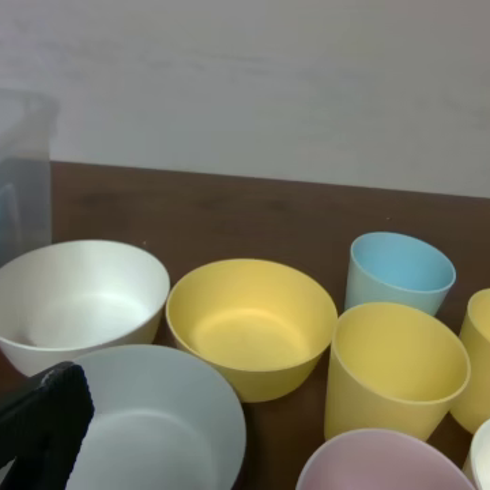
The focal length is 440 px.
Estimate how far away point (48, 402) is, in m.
0.083
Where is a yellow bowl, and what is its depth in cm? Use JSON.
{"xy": [251, 313], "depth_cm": 36.6}
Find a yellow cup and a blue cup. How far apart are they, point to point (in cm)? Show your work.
Yellow cup: pixel (399, 368), depth ~ 28.3 cm
Blue cup: pixel (402, 271), depth ~ 35.3 cm
Difference in the image plane ~ 6.0 cm
Depth difference = 35.3 - 28.3 = 7.0 cm
Straight-line distance = sqrt(difference in the image plane**2 + depth difference**2) = sqrt(6.0**2 + 7.0**2) = 9.2 cm
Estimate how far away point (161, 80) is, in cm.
53.0
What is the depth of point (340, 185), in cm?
63.0
